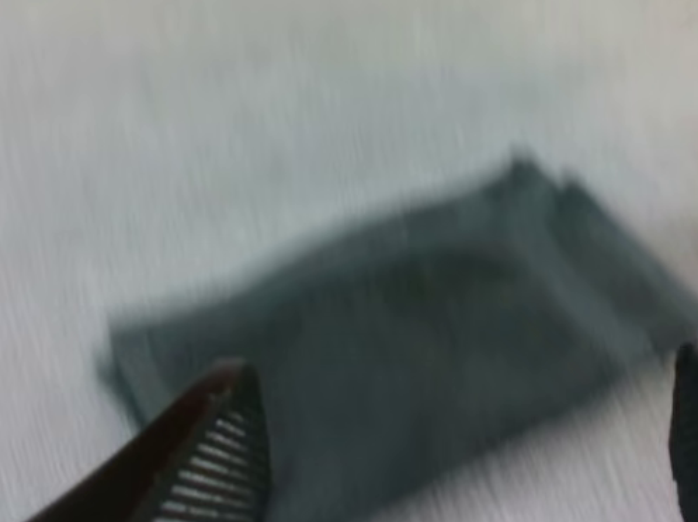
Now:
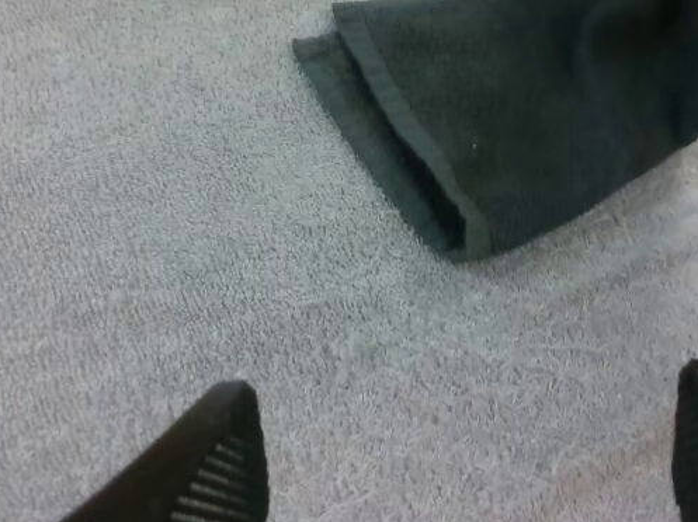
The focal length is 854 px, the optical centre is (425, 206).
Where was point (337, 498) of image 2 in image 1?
out of view
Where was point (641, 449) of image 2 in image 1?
out of view
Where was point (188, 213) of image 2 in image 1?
hidden
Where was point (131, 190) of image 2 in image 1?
hidden
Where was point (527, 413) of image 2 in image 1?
out of view
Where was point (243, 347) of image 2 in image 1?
out of view
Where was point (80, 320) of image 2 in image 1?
out of view
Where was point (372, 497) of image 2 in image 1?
out of view
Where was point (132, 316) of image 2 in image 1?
out of view
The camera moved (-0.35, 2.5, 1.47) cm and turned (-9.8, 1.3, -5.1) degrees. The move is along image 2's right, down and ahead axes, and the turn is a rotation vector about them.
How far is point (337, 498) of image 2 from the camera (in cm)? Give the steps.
Same point in image 1: out of view, so can't triangulate
Depth by eye ≈ 30.5 cm
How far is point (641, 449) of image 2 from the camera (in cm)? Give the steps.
Same point in image 1: out of view, so can't triangulate
Depth by eye ≈ 36.1 cm
